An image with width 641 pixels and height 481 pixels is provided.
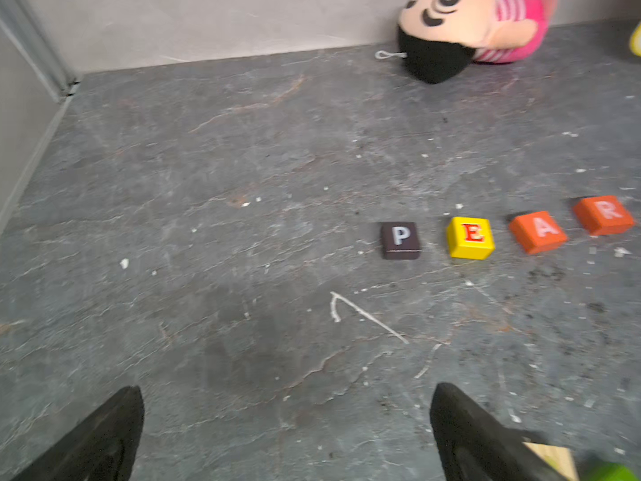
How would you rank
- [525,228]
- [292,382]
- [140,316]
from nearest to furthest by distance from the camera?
[292,382] → [140,316] → [525,228]

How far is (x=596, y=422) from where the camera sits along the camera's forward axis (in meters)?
0.22

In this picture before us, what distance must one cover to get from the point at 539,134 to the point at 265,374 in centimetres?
38.0

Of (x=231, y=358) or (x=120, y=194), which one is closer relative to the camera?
(x=231, y=358)

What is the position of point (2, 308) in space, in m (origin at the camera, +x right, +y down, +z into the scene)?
(-0.299, 0.060, 0.248)

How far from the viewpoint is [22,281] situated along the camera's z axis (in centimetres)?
26.2

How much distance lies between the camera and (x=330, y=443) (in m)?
0.21

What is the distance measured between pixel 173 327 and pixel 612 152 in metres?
0.47

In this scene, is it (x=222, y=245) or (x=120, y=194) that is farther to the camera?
(x=120, y=194)

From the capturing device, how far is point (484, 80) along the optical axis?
1.372 feet

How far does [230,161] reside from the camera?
1.130ft

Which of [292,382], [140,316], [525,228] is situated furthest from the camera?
[525,228]

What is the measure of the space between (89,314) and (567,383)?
38.5 centimetres

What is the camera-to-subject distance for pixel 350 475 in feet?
0.66

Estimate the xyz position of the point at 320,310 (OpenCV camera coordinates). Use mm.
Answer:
(-2, 55, 257)

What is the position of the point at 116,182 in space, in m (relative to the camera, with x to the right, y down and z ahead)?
(-0.241, -0.064, 0.327)

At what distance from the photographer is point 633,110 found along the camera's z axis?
15.15 inches

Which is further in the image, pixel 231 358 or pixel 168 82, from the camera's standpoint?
pixel 168 82

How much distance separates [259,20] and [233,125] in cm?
17.7

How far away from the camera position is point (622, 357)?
0.25m

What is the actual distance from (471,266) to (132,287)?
309mm

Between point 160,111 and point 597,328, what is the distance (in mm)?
511

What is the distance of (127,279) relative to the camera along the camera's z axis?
0.873ft
